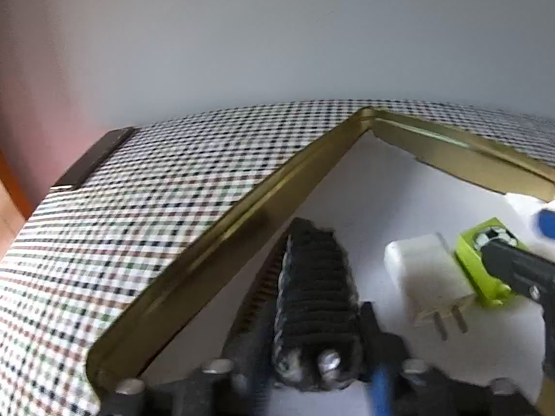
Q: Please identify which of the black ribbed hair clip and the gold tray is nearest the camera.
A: The black ribbed hair clip, it seems.
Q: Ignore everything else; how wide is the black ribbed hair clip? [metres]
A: The black ribbed hair clip: about 0.026 m.
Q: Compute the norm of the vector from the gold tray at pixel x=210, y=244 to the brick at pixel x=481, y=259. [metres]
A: Close to 0.140 m.
